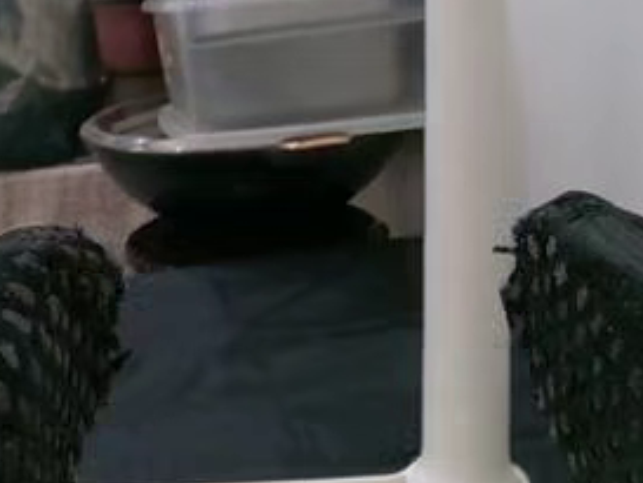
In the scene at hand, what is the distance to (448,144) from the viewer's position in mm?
342

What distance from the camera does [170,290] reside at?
0.71 metres

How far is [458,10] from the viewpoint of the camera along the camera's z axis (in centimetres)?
32.6

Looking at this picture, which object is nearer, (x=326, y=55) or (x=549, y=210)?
(x=549, y=210)

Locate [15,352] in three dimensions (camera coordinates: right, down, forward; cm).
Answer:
(-2.4, 0.9, 7.4)

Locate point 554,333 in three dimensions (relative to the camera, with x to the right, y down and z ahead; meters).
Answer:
(0.022, 0.009, 0.093)

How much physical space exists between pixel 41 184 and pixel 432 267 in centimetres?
82.2

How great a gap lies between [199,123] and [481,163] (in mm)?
520

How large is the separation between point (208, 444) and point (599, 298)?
1.417 feet

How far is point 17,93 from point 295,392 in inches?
27.19

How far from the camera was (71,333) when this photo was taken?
0.285 ft

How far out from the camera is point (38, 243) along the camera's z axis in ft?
0.29

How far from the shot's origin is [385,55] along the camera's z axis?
803 millimetres

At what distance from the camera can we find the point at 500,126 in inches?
13.41

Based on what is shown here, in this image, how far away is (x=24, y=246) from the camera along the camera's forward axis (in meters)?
0.09

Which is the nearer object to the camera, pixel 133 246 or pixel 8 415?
pixel 8 415

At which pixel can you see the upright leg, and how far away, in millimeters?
(465, 95), 335 millimeters
